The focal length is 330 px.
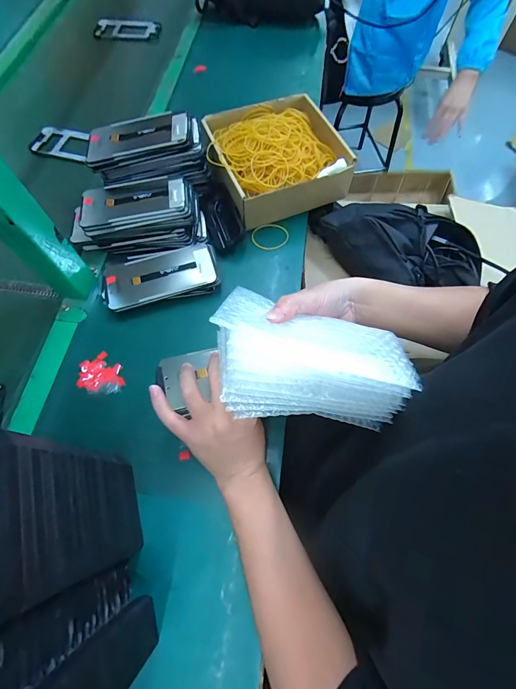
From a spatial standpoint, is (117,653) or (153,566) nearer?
(117,653)

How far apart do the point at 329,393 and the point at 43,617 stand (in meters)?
0.26

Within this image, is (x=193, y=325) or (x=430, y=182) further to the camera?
(x=430, y=182)

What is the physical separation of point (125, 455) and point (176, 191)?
1.223 feet

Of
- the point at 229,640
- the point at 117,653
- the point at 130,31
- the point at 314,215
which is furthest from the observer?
the point at 130,31

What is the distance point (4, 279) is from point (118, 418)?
1.034 feet

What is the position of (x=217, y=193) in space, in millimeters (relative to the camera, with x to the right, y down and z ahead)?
(-66, -244, 528)

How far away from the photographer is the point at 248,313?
12.23 inches

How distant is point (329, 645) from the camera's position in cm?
27.1

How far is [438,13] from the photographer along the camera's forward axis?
3.206 ft

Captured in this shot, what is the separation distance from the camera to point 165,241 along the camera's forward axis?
49.8cm

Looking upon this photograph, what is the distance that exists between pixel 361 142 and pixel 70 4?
4.472ft

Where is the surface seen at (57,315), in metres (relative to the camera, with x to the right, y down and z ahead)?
(-0.292, -0.043, 0.475)

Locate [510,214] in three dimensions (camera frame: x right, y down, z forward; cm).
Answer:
(48.4, -24.9, 62.4)

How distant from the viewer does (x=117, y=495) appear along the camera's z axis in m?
0.33

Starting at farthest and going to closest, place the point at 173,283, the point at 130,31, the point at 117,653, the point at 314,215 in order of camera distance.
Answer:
the point at 130,31
the point at 314,215
the point at 173,283
the point at 117,653

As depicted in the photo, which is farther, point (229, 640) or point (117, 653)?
point (229, 640)

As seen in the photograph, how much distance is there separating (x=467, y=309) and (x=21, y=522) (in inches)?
17.77

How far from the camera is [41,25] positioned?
2.851 ft

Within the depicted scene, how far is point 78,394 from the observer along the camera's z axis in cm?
42.6

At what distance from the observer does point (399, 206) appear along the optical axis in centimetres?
52.9

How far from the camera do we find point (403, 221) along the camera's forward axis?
511 mm

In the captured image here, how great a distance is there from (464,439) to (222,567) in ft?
0.95
